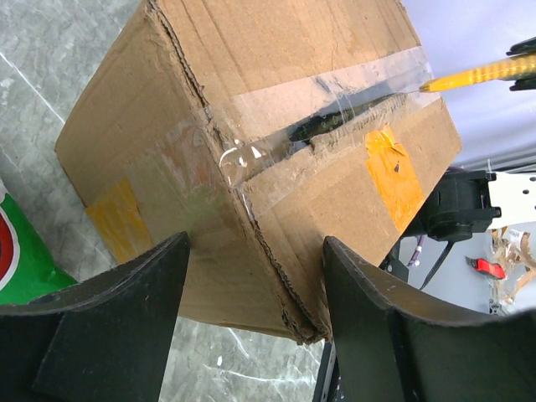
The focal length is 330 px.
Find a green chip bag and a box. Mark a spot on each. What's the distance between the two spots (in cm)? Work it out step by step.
Green chip bag: pixel (30, 275), depth ≈ 17.0 cm
Box: pixel (176, 142), depth ≈ 12.7 cm
Gap across the image ≈ 10.8 cm
Depth gap = 17.0 - 12.7 = 4.3 cm
Distance = sqrt(gap across the image^2 + depth gap^2) = sqrt(10.8^2 + 4.3^2) = 11.6 cm
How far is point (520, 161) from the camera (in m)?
0.699
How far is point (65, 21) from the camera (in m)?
0.265
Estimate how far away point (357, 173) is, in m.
0.176
